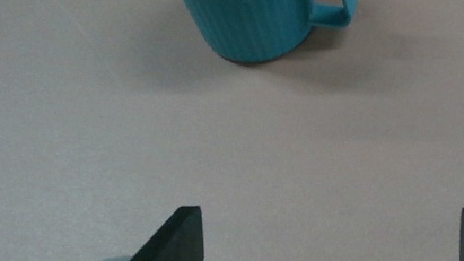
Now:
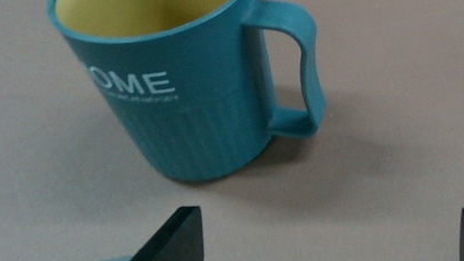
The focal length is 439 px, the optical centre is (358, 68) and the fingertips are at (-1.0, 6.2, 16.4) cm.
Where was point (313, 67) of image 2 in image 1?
out of view
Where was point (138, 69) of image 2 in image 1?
out of view
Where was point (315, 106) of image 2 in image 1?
[349, 1]
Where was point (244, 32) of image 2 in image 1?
out of view
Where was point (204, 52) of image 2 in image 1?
out of view
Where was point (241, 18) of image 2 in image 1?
out of view
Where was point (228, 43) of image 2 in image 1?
out of view
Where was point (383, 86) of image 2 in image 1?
out of view
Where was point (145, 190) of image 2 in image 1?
[210, 68]
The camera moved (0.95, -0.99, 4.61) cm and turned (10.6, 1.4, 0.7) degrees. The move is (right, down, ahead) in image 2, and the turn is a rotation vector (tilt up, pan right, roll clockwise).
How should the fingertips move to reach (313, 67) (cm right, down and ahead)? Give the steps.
Same point in image 1: out of view, so can't triangulate
Depth by eye ≈ 20.4 cm
Right of the camera = (x - centre x) × depth / focal length = (313 - 358) × 20.4 / 439 = -2.1 cm
Down from the camera = (y - centre y) × depth / focal length = (67 - 68) × 20.4 / 439 = 0.0 cm
Offset = (right, down, depth) - fingertips = (-2.1, 0.0, 20.4) - (-1.0, 6.2, 16.4) = (-1.1, -6.2, 4.0) cm
Between the fingers? no
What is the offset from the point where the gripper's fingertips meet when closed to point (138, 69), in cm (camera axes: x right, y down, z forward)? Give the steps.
Same point in image 1: out of view, so can't triangulate
Depth by eye ≈ 16.7 cm
Right of the camera = (x - centre x) × depth / focal length = (138 - 358) × 16.7 / 439 = -8.4 cm
Down from the camera = (y - centre y) × depth / focal length = (69 - 68) × 16.7 / 439 = 0.0 cm
Offset = (right, down, depth) - fingertips = (-8.4, 0.0, 16.7) - (-1.0, 6.2, 16.4) = (-7.4, -6.2, 0.3) cm
Between the fingers? no
